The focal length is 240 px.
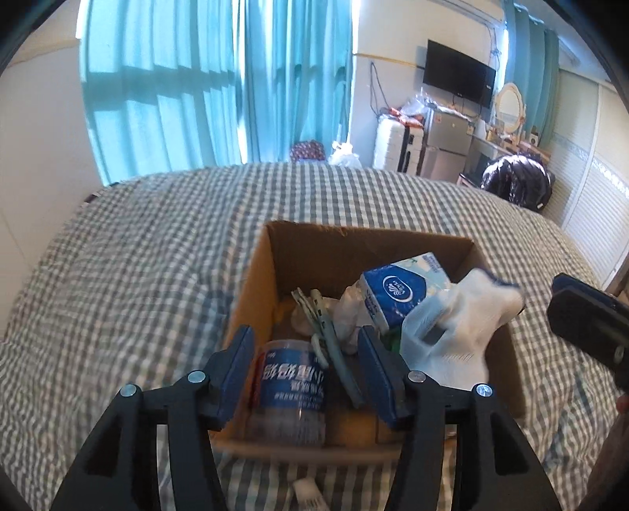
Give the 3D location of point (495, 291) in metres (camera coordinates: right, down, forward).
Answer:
(0.128, 0.015, 0.126)

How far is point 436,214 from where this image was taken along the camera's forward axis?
15.55 inches

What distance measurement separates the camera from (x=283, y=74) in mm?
1524

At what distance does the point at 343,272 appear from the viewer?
0.829ft

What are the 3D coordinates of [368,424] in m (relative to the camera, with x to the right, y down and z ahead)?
(0.061, 0.149, 0.192)

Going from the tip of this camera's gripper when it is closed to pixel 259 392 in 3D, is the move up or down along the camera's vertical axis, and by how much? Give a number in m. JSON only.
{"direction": "down", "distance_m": 0.061}

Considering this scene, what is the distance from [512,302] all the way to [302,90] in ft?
7.12

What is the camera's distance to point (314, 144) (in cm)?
191.9

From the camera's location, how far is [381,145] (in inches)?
63.54

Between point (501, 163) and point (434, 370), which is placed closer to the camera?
point (434, 370)

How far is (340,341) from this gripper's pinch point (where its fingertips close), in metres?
0.12

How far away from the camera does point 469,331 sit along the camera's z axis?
10.2cm

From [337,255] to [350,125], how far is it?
1958 millimetres

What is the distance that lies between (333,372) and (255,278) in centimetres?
11.5

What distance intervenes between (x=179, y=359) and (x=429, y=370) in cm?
22.3

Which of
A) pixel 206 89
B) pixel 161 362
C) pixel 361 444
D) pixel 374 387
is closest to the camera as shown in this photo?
pixel 374 387

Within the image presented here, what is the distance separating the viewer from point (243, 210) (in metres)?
0.38

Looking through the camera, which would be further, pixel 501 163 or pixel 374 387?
pixel 501 163

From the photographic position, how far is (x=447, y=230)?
37.1 centimetres

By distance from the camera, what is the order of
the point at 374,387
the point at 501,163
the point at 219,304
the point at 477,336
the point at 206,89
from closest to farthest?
the point at 374,387, the point at 477,336, the point at 219,304, the point at 501,163, the point at 206,89

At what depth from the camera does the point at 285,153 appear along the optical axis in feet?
6.71

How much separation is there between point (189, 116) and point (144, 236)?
97.6cm

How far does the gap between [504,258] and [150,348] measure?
21.37 inches

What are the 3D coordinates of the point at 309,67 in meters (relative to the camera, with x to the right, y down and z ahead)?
(0.035, -1.672, 1.487)

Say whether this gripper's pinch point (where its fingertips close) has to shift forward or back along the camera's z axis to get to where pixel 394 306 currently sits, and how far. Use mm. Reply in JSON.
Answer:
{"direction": "forward", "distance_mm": 34}

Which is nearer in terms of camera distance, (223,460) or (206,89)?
(223,460)

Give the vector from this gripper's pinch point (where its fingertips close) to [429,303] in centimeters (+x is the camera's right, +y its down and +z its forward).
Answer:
(6.7, -1.6, -1.3)
